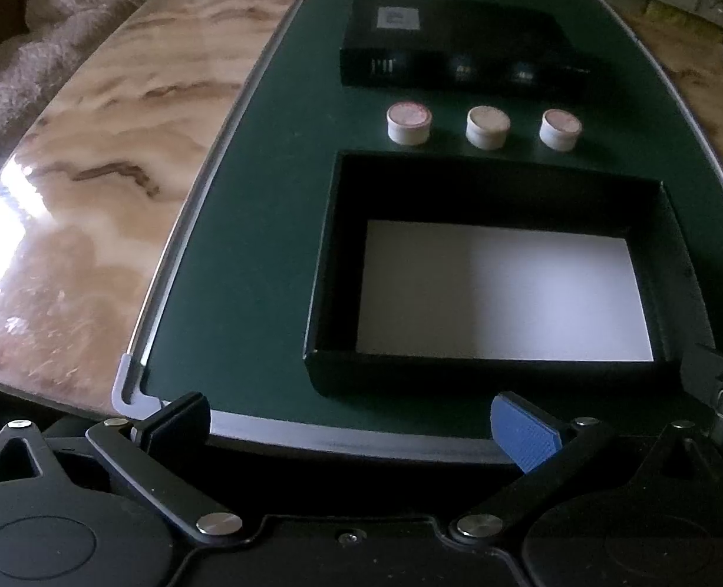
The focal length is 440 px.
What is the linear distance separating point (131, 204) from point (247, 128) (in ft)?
0.446

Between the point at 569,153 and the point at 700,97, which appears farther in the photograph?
the point at 700,97

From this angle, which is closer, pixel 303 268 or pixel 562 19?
pixel 303 268

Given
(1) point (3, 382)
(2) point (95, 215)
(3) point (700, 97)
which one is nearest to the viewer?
(1) point (3, 382)

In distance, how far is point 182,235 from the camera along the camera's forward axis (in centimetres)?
34.2

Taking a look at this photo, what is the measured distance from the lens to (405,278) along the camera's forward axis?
0.309 metres

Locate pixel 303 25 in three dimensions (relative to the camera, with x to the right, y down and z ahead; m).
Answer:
(-0.077, -0.370, 0.524)

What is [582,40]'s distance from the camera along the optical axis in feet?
1.673

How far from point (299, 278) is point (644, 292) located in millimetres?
267

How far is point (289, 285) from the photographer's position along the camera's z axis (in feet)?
1.026

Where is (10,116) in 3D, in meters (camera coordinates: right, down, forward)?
(-0.753, -0.382, 0.668)

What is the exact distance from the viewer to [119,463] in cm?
7.3

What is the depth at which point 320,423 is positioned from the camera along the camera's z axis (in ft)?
0.857

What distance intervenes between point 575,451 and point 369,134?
0.362 meters

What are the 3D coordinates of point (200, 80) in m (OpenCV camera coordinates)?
(-0.201, -0.267, 0.482)

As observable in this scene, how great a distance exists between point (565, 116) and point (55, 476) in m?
0.451

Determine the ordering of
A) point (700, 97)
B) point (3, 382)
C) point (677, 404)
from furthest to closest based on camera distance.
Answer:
1. point (700, 97)
2. point (3, 382)
3. point (677, 404)

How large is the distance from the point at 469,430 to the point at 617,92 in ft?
1.501

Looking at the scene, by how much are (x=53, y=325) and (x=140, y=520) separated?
34.1 cm

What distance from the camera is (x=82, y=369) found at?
0.951 ft

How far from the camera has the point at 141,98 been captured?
0.475 metres

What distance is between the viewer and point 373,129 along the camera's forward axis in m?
0.396

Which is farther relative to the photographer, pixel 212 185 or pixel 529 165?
pixel 212 185
